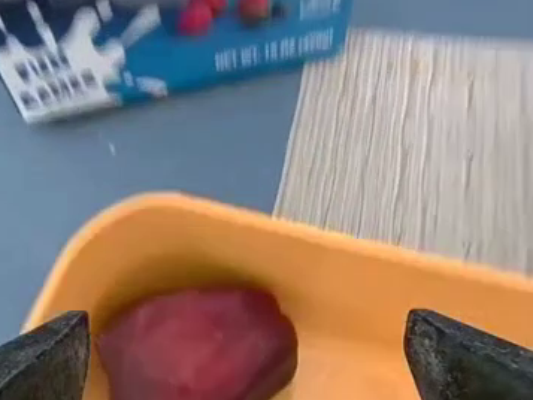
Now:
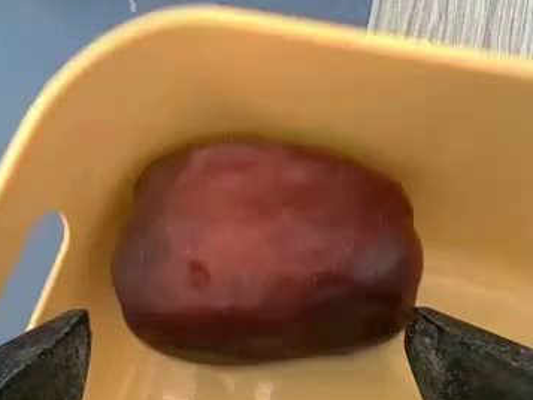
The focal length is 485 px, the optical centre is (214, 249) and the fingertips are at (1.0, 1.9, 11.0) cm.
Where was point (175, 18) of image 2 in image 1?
[153, 201]
